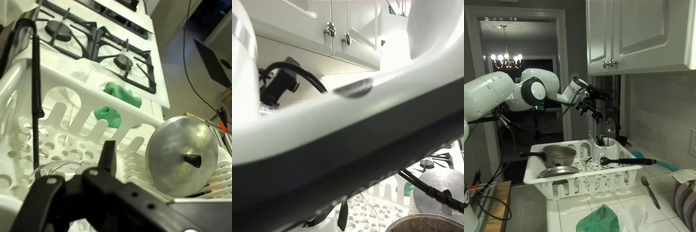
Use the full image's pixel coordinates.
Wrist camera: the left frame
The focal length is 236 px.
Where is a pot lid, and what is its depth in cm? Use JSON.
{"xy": [172, 151], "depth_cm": 45.4}
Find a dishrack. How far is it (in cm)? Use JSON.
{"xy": [86, 95], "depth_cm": 39.9}
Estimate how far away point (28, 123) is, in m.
0.411
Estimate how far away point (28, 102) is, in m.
0.400
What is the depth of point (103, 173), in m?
0.113
